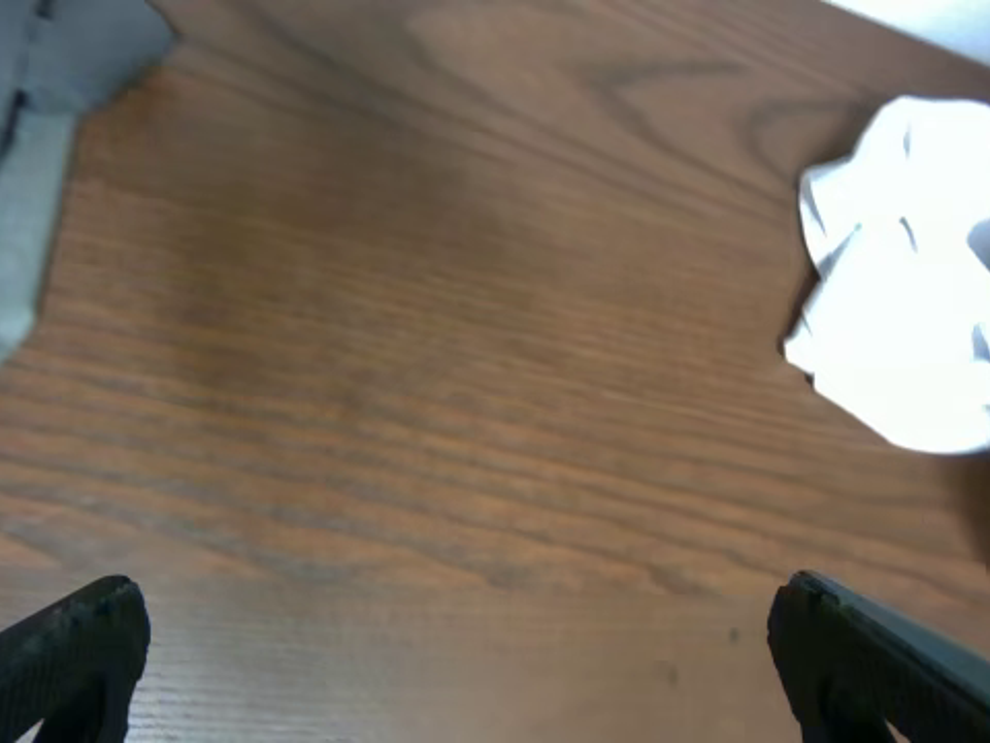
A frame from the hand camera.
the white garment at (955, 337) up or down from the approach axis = down
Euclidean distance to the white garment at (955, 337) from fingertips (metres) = 0.39
